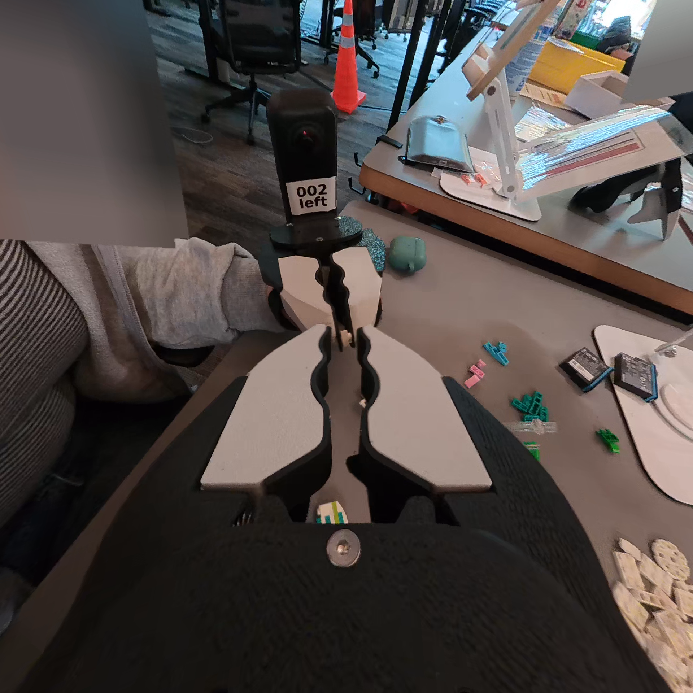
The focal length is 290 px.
estimated depth of the bench at pixel (469, 318) (centimeters) = 37.8
the surface at (490, 111) vs the surface at (514, 104) nearer = surface at (490, 111)
the surface at (251, 257) camera depth (centimeters) = 29.4
the surface at (155, 284) camera range (centimeters) = 27.1
camera proximity the surface at (528, 345) vs the surface at (236, 105) = surface at (528, 345)
measured distance the surface at (528, 345) to the surface at (490, 111) (centimeters) = 32.0
range the bench at pixel (469, 318) to the surface at (236, 105) (centimeters) = 289.9
